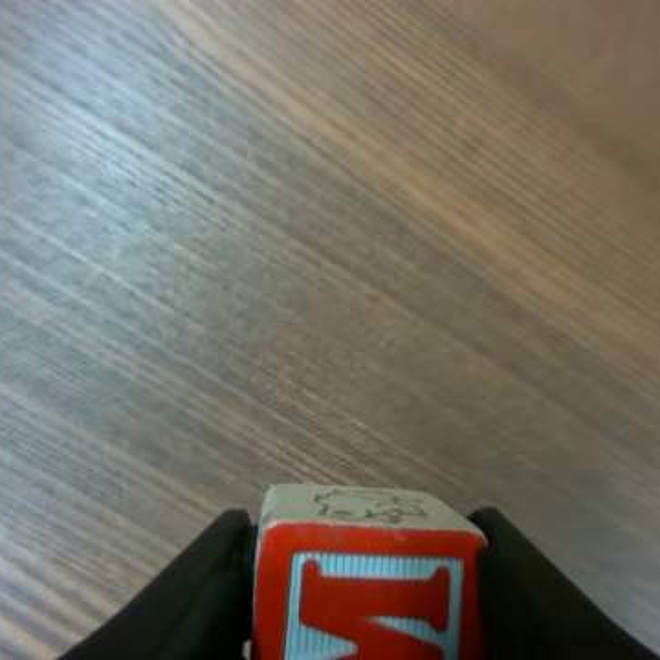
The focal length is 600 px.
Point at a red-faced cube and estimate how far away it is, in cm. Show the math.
Position in the image: (367, 594)
Edge pixels: (255, 571), (473, 578)
Size in the image = sqrt((473 - 255)^2 + (578 - 571)^2) = 218 px
Physical size: about 2.8 cm
Depth = focal length * physical size / size in the image = 600 * 2.8 / 218 = 7.7 cm
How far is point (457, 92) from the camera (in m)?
0.163
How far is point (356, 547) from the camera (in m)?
0.076
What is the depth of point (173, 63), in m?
0.154
